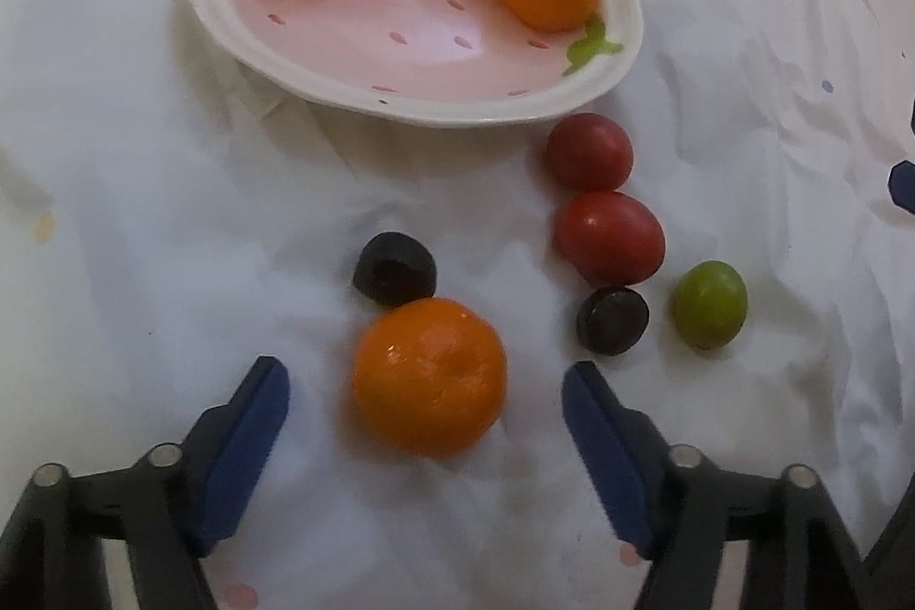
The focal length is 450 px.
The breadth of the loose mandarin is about 4 centimeters.
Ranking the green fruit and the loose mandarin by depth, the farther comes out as the green fruit.
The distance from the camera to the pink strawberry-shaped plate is 15 centimeters.
